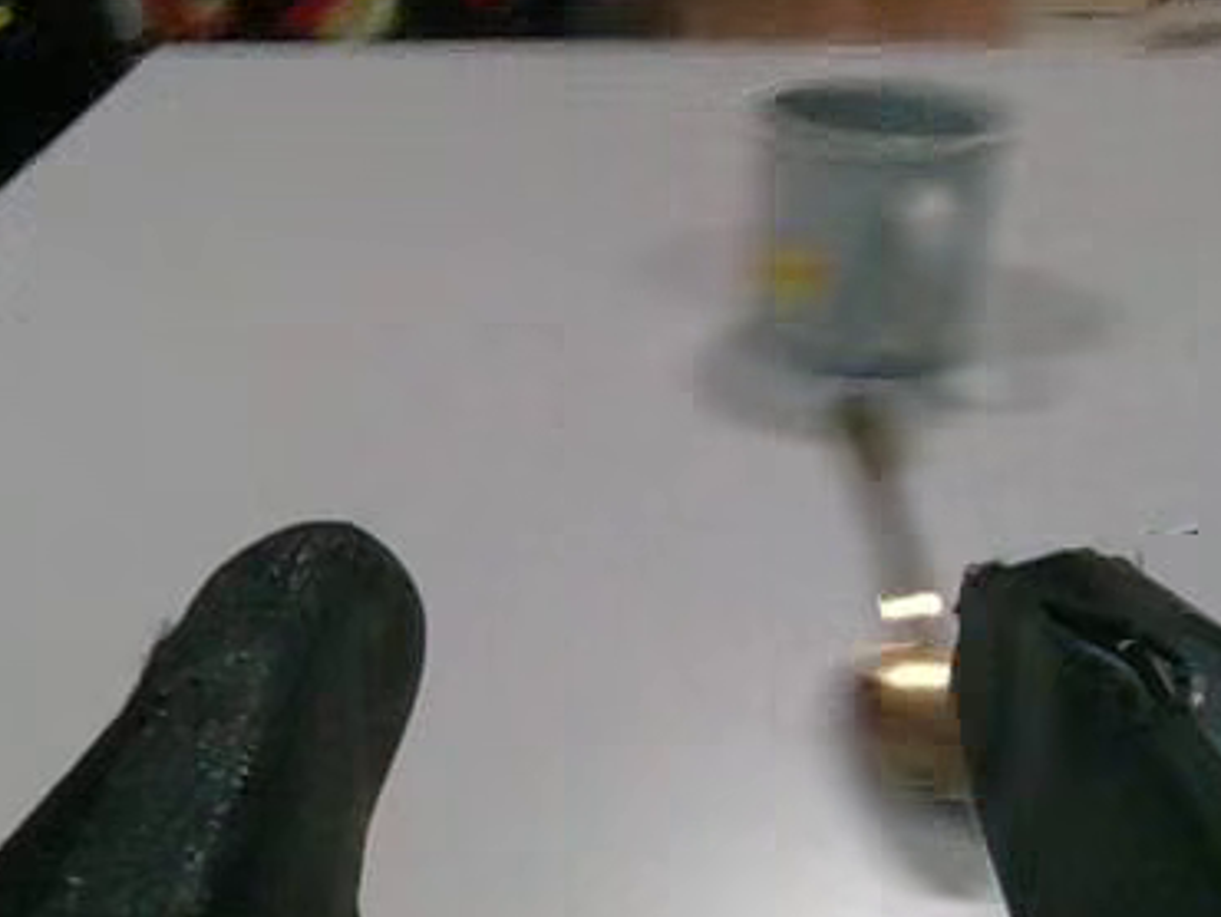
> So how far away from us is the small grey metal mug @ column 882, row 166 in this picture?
393 mm
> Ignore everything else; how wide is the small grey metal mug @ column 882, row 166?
69 mm
